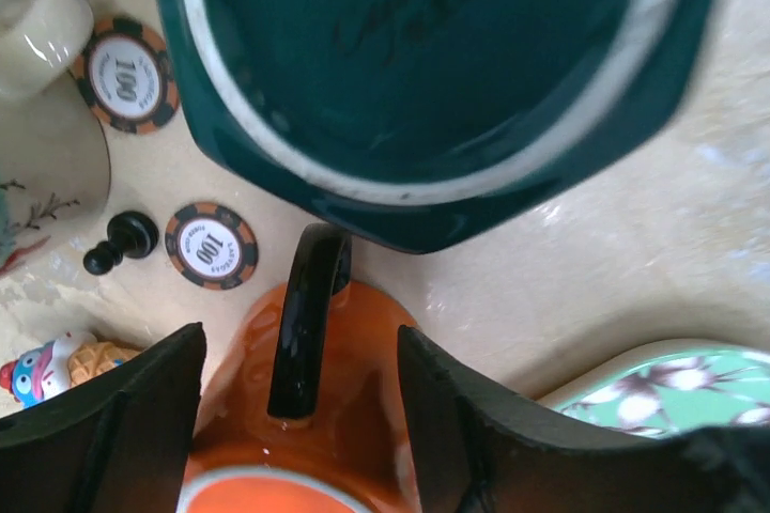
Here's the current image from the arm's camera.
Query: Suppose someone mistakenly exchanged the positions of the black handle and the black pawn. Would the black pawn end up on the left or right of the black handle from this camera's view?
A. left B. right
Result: B. right
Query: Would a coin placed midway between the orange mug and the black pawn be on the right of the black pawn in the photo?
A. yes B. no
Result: A. yes
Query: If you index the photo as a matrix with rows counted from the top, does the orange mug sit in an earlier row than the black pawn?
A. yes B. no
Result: B. no
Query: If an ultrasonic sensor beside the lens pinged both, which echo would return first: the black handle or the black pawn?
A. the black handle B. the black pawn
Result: A. the black handle
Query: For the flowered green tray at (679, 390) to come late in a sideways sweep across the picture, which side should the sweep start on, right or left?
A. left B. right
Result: A. left
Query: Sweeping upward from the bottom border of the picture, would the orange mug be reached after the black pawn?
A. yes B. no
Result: B. no
